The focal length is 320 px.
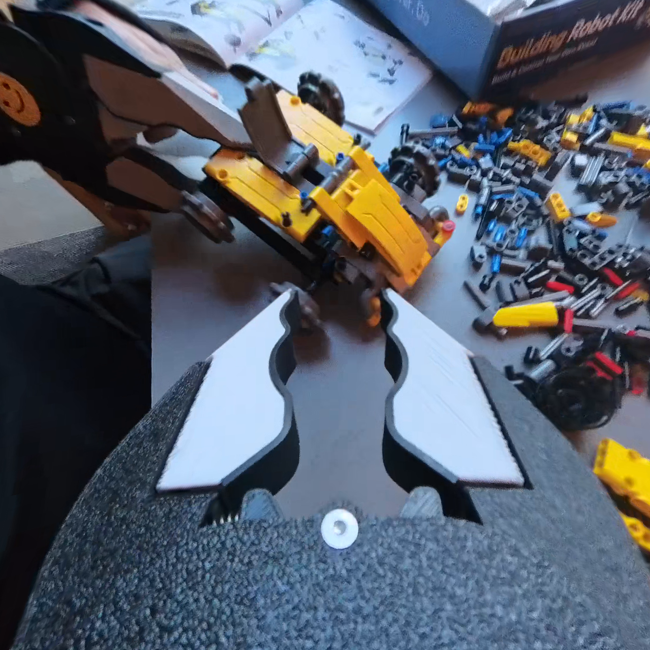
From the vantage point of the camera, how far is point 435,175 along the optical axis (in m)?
0.194

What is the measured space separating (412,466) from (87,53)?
241 millimetres

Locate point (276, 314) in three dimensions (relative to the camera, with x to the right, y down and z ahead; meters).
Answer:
(-0.017, -0.004, 0.117)

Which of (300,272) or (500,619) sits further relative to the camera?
(300,272)

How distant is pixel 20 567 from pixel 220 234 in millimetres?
212

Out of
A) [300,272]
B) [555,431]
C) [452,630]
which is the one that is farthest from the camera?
[300,272]

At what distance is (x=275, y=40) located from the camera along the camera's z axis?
1.063ft

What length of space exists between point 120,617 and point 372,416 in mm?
152

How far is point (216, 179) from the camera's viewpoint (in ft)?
0.626

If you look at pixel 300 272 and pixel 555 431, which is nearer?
pixel 555 431

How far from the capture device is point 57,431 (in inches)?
8.42

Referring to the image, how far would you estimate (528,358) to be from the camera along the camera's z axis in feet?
0.596

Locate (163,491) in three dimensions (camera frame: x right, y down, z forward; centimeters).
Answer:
(-3.1, 3.2, 6.3)

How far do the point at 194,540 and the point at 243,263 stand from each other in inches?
8.13

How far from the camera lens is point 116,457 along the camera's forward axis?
6.9 centimetres

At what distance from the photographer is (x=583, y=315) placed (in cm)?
19.0

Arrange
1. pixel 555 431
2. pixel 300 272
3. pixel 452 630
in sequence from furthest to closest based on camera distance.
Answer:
pixel 300 272 > pixel 555 431 > pixel 452 630

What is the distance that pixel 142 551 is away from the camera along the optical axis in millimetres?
54

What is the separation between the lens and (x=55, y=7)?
0.181 m

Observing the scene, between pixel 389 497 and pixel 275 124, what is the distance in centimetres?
20.8

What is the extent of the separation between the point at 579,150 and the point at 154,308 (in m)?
0.347

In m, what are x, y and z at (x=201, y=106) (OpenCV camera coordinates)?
(-0.067, -0.120, 0.179)

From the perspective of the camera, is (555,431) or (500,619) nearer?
(500,619)
